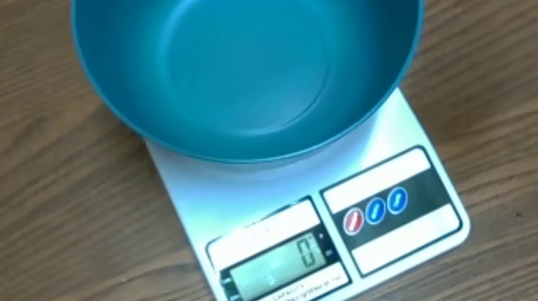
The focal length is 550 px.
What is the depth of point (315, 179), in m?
0.317
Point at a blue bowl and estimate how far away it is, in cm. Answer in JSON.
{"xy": [247, 7], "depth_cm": 32.5}
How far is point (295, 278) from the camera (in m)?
0.309
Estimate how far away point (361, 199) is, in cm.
31.6
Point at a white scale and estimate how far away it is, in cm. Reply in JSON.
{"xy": [314, 224], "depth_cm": 31.3}
